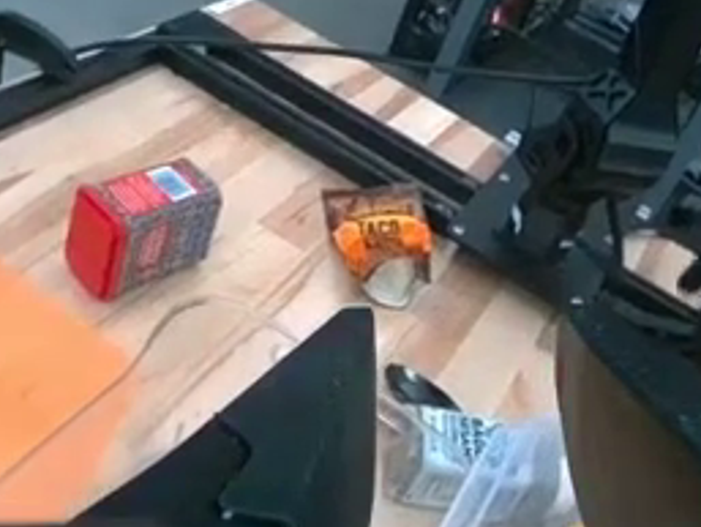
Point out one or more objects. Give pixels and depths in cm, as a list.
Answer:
- red box [140,225]: 53.8 cm

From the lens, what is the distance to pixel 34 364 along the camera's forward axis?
491 mm

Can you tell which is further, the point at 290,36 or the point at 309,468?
the point at 290,36

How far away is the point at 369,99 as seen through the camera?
852 millimetres

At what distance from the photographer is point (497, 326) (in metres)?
0.670

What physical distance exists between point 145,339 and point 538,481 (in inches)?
10.57

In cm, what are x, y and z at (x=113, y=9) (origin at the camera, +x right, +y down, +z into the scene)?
(-69.8, -75.1, 259.4)

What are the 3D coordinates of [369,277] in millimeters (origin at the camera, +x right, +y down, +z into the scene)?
(15, 9, 645)

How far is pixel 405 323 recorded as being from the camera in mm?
641

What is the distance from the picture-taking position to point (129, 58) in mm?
759

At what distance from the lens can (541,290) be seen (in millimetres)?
689

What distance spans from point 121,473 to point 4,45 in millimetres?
385

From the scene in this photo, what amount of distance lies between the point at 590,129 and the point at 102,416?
387mm

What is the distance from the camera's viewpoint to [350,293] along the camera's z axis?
64.6cm

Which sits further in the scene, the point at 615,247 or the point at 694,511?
the point at 615,247

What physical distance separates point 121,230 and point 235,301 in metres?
0.106

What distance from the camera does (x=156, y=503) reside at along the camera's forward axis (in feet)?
0.207

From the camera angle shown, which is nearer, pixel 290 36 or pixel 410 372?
pixel 410 372
